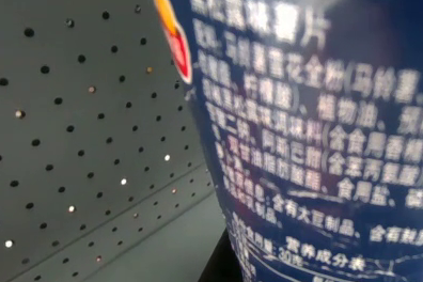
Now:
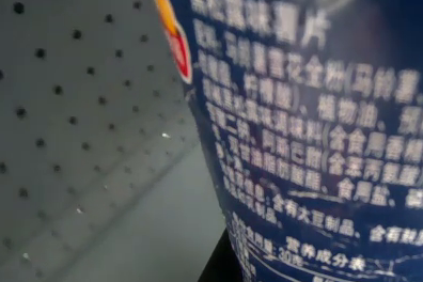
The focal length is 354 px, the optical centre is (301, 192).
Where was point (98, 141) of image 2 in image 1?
[191, 145]
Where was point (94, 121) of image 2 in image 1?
[191, 131]
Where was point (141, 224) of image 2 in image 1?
[206, 212]
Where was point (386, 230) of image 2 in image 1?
on the gripper
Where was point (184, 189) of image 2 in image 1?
hidden
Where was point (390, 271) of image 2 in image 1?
on the gripper
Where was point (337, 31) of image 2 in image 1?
on the gripper
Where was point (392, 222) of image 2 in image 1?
on the gripper
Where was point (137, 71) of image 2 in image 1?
hidden
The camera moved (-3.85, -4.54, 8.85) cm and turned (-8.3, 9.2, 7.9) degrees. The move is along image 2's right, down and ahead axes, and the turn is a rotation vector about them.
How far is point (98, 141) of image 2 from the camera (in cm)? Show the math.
In image 1: (191, 145)
Lens distortion: small
Without the rotation = (191, 145) rotated by (8.3, -9.2, -7.9) degrees = (111, 108)
Shift in y = 108 - 141 = -33 px
Pixels from centre = 108 - 192 = -84 px
Depth = (focal length × move down - pixels from centre × move ahead) / shift = (354 × (-4.54) - (-84) × 8.85) / (-33) = (-1607.16 - (-743.4)) / (-33) = -863.76 / (-33) = 26.2 cm
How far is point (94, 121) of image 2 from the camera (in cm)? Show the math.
In image 1: (191, 131)
Lens distortion: small
Without the rotation = (191, 131) rotated by (8.3, -9.2, -7.9) degrees = (108, 92)
Shift in y = 92 - 121 = -29 px
Pixels from centre = 92 - 192 = -100 px
Depth = (focal length × move down - pixels from centre × move ahead) / shift = (354 × (-4.54) - (-100) × 8.85) / (-29) = (-1607.16 - (-885)) / (-29) = -722.16 / (-29) = 24.9 cm
